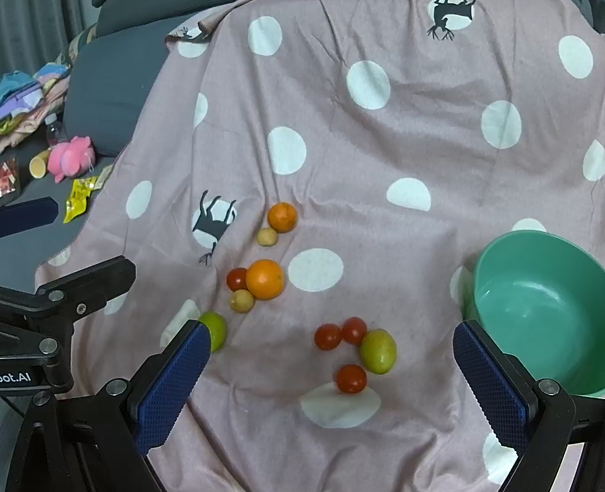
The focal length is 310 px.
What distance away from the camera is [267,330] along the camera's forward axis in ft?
1.062

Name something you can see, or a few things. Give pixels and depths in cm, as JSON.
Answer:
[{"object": "pink spotted blanket", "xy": [385, 171], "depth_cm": 44.0}, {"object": "oranges", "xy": [264, 279], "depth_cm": 33.3}, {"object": "green fruit", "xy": [377, 350], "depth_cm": 26.1}, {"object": "green bowl", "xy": [552, 317], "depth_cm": 27.5}, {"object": "tomatoes", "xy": [327, 335], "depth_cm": 29.0}]

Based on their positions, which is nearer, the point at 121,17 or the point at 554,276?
the point at 554,276

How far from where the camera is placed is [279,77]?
1.380 feet

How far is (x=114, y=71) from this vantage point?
0.567 meters

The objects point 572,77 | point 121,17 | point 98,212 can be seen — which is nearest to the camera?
point 572,77

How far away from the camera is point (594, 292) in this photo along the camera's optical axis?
23.6 centimetres

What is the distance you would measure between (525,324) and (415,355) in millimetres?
150

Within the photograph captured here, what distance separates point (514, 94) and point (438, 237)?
0.764 feet

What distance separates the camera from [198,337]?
3.96 inches

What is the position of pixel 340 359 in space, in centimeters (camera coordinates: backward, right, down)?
(-28.9, 3.6, 11.2)

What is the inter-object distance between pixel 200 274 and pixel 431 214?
0.322m

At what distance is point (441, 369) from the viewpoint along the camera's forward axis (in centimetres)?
24.2

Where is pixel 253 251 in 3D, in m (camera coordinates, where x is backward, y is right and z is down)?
(-0.409, -0.066, 0.007)

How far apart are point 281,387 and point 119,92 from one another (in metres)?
0.693

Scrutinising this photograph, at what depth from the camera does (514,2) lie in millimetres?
258

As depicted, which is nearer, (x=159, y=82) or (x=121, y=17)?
(x=159, y=82)

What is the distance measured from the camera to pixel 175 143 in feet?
1.557
